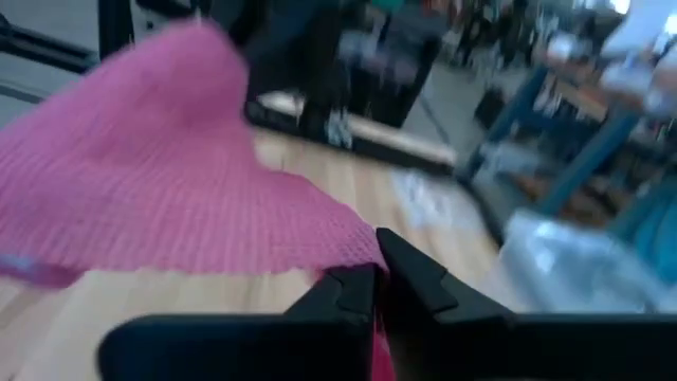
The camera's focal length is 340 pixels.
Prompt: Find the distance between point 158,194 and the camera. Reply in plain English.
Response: Depth: 0.09 meters.

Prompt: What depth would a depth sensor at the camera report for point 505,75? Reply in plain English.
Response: About 4.89 meters from the camera.

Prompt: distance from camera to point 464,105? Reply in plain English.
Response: About 4.15 meters from the camera.

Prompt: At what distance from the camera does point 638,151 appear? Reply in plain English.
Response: Its depth is about 2.02 meters.

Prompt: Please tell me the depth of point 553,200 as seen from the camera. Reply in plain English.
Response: Somewhere near 1.50 meters.

